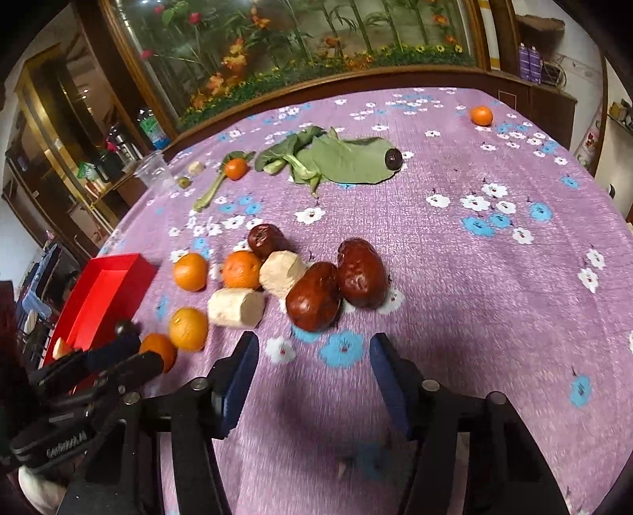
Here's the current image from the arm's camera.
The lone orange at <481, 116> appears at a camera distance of 23.6 cm.
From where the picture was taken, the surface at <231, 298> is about 15.0 cm away.
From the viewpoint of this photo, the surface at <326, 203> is 22.2 cm away.
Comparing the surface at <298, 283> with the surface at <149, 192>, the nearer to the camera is the surface at <298, 283>.
